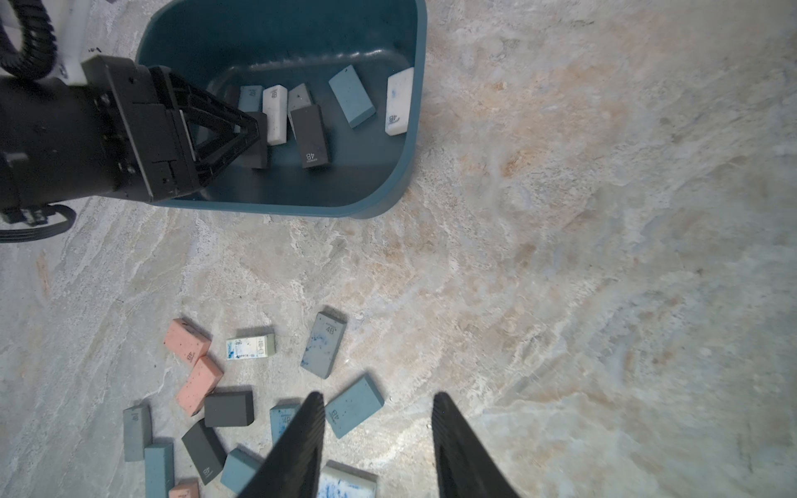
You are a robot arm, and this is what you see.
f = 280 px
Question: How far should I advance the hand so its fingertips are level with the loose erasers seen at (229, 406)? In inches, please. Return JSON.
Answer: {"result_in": 3.8}

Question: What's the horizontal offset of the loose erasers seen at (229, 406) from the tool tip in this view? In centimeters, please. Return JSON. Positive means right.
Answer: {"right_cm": -13.2}

